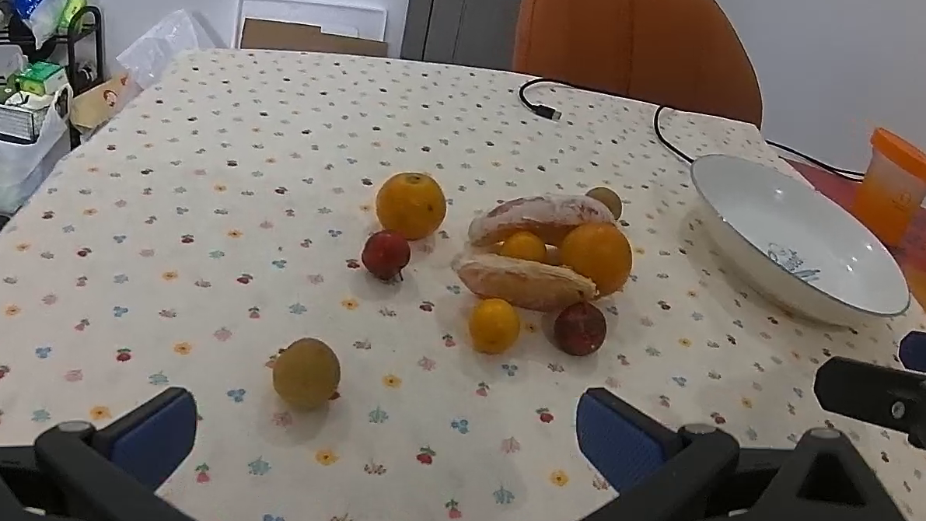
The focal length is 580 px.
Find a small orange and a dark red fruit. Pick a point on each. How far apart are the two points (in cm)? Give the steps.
Small orange: pixel (410, 204), depth ≈ 30.9 cm
Dark red fruit: pixel (579, 331), depth ≈ 26.0 cm
Gap across the image ≈ 10.0 cm
Depth gap = 30.9 - 26.0 = 4.9 cm
Distance = √(gap across the image² + depth gap²) = √(10.0² + 4.9²) = 11.1 cm
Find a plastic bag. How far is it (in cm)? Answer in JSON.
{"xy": [172, 36], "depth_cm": 150.7}
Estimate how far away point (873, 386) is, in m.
0.137
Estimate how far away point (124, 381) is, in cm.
21.4
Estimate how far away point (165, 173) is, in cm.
34.7
